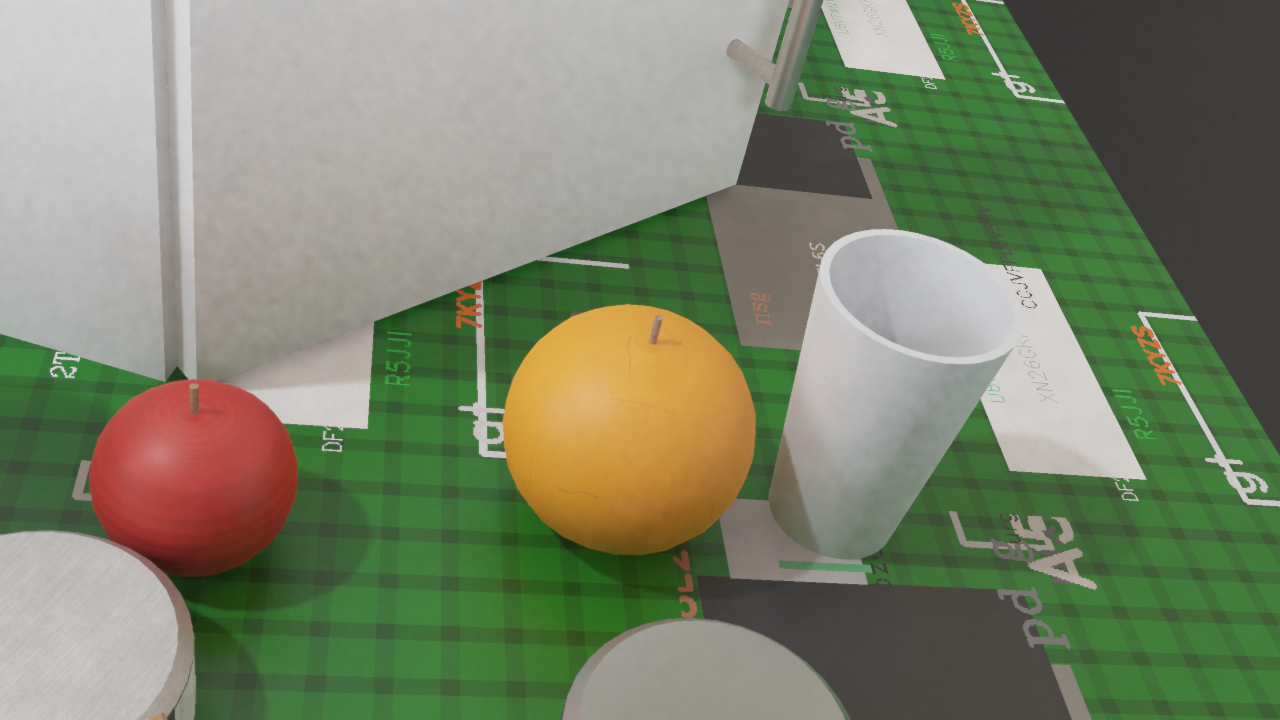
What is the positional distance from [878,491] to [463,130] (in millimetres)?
193

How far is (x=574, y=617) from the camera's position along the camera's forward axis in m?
0.444

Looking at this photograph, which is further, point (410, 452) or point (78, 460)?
point (410, 452)

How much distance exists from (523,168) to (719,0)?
0.345 ft

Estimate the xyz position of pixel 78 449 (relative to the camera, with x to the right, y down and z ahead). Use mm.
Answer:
(-184, 29, 456)

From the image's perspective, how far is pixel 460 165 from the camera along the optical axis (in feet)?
1.662

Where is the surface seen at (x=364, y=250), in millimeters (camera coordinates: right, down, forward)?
(-99, -39, 499)

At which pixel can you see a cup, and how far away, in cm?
[882,389], 42.5 cm

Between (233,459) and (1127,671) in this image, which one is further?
(1127,671)

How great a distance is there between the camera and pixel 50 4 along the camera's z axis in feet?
1.308

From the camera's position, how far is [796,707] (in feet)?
1.285

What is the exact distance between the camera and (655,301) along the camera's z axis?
1.884ft

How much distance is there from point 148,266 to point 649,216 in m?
0.231

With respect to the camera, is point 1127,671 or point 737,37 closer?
point 1127,671

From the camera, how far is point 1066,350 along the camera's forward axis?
23.81 inches

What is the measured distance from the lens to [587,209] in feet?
1.895

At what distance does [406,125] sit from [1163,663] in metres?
0.319

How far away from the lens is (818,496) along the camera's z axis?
0.468 meters
